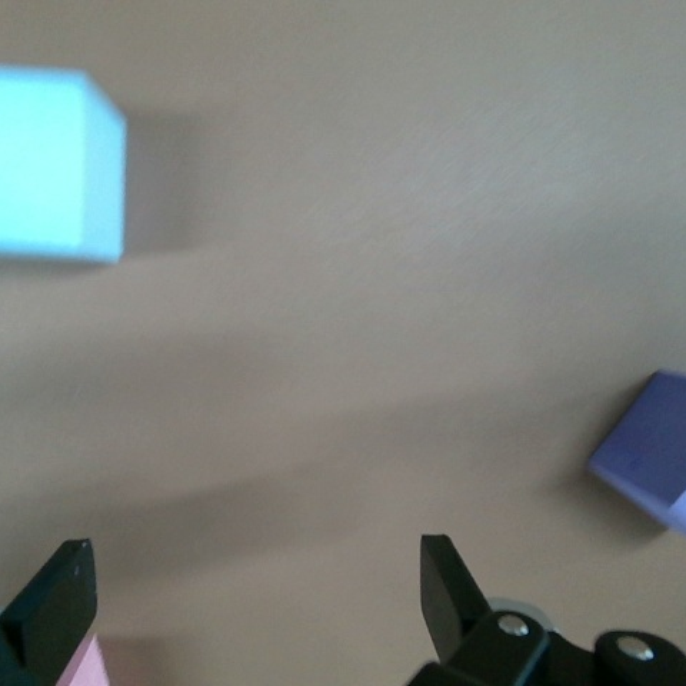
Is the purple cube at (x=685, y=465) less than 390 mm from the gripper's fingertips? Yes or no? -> yes
